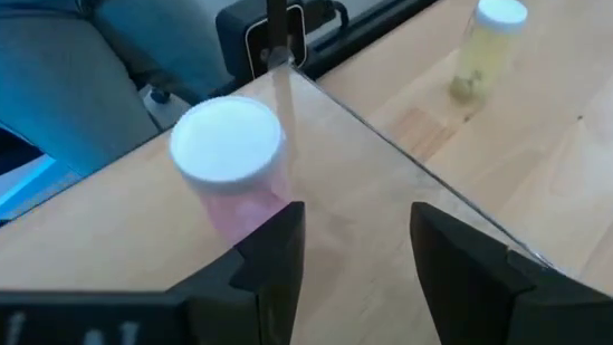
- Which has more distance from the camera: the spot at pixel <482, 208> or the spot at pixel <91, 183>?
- the spot at pixel <482, 208>
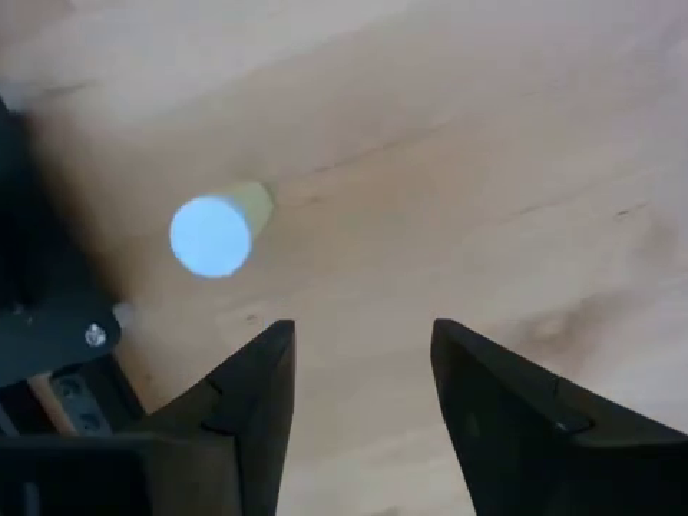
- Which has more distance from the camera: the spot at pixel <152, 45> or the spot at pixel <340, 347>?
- the spot at pixel <340, 347>
